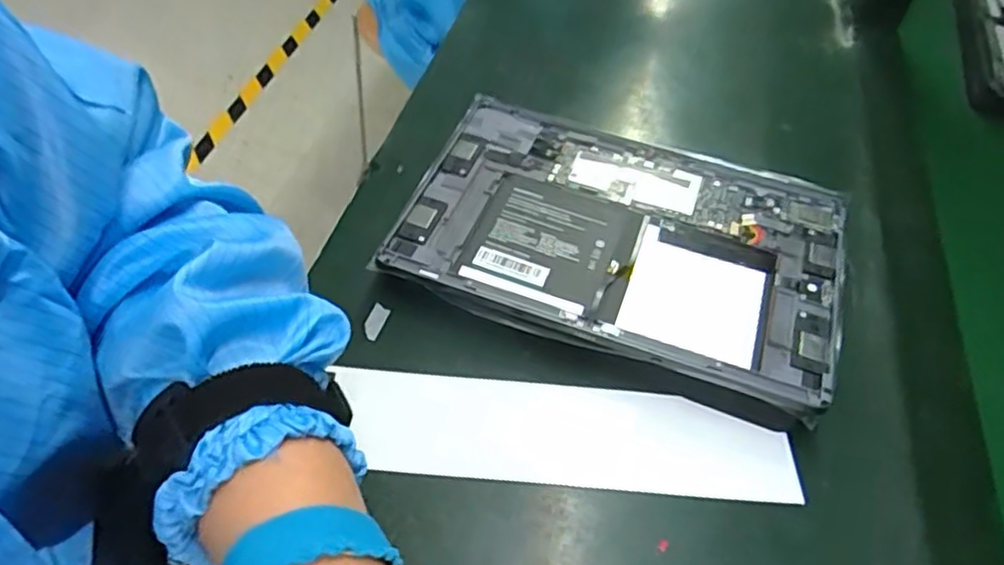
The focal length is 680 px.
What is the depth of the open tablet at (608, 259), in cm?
41.8
